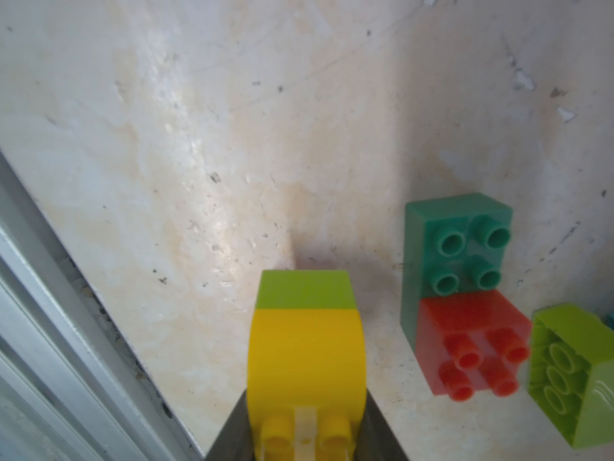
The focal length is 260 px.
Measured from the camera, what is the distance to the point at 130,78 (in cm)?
9.2

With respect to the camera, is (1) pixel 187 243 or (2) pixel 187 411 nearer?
(1) pixel 187 243

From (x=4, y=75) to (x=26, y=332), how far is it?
113mm

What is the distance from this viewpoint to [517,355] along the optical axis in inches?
3.56

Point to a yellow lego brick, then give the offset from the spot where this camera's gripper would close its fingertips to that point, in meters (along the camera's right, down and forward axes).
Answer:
[304,359], offset (-0.001, -0.022, -0.023)

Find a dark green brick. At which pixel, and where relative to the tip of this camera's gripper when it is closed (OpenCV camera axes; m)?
(458, 239), offset (0.054, -0.052, 0.001)

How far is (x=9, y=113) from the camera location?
9.5 cm

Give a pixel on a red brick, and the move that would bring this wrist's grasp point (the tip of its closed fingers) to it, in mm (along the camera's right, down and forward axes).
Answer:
[469,343], offset (57, -19, -3)

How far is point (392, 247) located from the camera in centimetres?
11.7

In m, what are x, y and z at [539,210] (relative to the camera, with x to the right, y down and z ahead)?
(0.100, -0.008, 0.111)

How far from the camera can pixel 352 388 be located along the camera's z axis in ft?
0.228

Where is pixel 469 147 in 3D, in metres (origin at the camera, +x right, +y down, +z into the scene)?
(0.063, -0.030, 0.102)

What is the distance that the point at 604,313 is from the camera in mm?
133

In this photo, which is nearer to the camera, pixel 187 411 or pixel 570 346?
pixel 570 346

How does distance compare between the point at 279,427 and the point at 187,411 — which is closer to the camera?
the point at 279,427

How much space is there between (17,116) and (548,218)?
214 mm

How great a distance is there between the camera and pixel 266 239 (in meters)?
0.115

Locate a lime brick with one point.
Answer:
(304, 289)

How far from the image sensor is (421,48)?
3.54 inches

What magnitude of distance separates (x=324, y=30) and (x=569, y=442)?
0.689 ft

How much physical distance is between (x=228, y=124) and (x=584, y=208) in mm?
151
